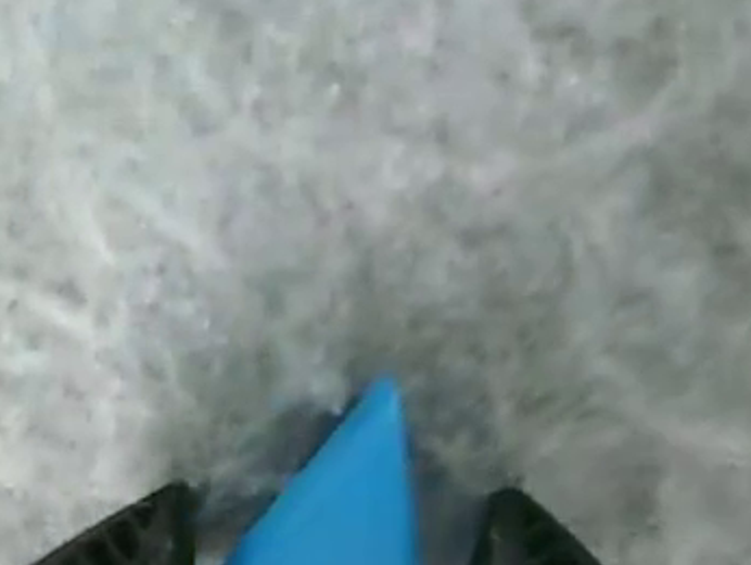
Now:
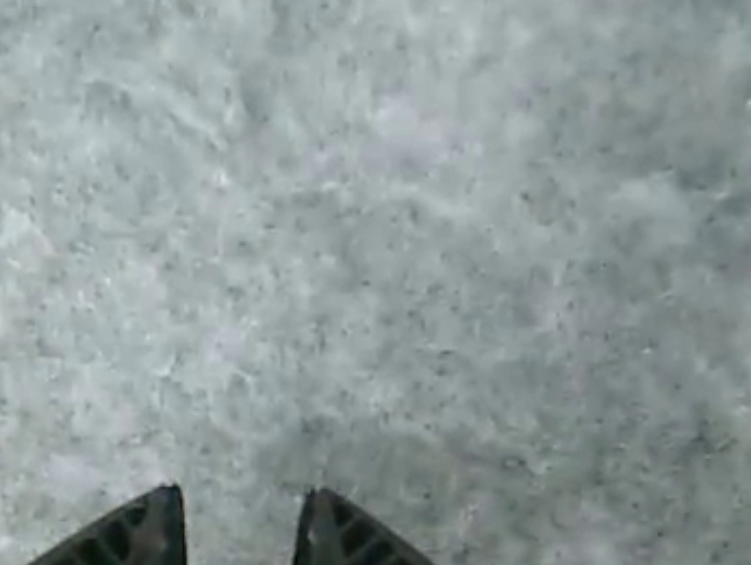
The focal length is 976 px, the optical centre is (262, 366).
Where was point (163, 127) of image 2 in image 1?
out of view
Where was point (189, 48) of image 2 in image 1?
out of view
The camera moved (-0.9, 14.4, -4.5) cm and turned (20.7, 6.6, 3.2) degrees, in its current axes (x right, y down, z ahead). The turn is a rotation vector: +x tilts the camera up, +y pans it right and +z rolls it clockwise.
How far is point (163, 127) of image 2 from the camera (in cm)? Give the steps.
In image 1: out of view, so can't triangulate
Depth by eye ≈ 14.9 cm
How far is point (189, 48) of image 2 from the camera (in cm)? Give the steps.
In image 1: out of view, so can't triangulate
Depth by eye ≈ 14.8 cm
